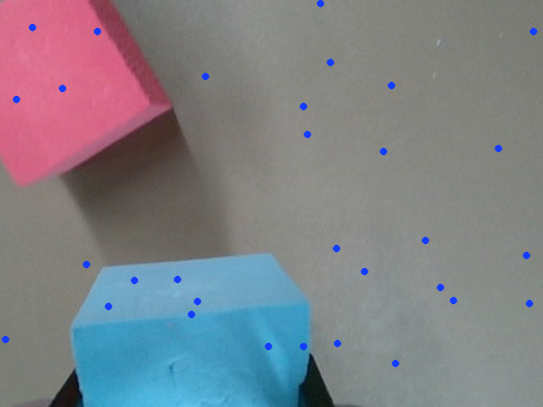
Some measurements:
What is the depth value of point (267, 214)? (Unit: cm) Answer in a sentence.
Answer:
The camera sees point (267, 214) at a depth of 25.3 centimetres.
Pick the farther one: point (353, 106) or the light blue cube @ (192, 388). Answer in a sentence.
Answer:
Of point (353, 106) and the light blue cube @ (192, 388), the one farther from the camera is point (353, 106).
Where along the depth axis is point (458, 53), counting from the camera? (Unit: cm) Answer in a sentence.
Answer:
The picture puts point (458, 53) at a depth of 24.4 centimetres.
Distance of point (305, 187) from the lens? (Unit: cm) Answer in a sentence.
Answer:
From the lens, point (305, 187) is about 25.2 centimetres away.
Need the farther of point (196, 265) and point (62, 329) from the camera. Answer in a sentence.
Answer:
Depth comparison of point (196, 265) and point (62, 329): the farther is point (62, 329).
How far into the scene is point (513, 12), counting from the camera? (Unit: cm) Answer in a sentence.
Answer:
The distance from the camera to point (513, 12) comes out to 24.2 centimetres.
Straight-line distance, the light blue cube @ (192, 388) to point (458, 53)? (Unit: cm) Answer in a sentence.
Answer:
The real-world distance between the light blue cube @ (192, 388) and point (458, 53) is approximately 19.9 centimetres.
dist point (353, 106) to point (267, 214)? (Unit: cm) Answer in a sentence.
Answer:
The Euclidean distance from point (353, 106) to point (267, 214) measures 6.7 centimetres.
